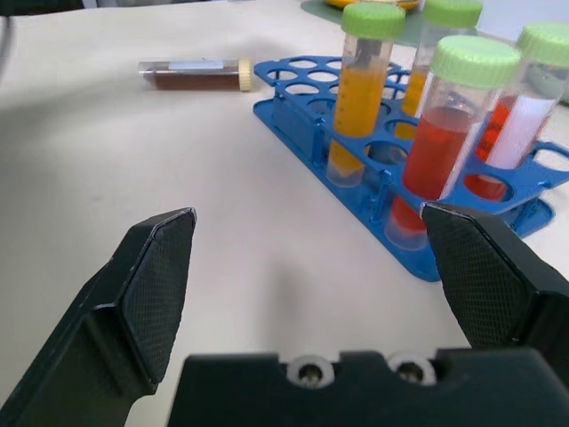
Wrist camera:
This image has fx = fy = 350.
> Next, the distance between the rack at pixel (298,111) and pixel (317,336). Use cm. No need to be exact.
16 cm.
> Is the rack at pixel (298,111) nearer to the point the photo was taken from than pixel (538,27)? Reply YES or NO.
NO.
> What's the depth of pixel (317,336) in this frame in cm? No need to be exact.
17 cm.
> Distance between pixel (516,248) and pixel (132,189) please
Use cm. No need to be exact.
23 cm.
